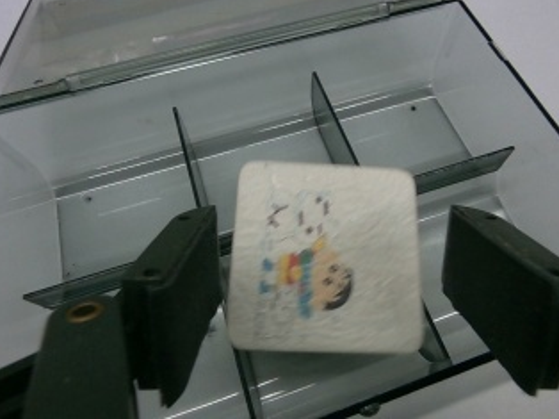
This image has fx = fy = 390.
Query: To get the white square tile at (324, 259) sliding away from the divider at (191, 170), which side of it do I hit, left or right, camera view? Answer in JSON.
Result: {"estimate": "left"}
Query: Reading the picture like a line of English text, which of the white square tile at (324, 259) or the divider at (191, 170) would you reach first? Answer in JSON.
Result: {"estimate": "the divider"}
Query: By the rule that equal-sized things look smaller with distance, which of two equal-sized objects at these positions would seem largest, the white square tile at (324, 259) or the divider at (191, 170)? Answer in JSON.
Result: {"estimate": "the white square tile"}
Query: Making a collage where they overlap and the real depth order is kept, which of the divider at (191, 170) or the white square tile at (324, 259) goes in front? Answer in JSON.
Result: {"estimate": "the white square tile"}
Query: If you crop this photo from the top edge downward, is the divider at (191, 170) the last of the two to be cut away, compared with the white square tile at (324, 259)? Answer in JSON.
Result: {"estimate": "no"}
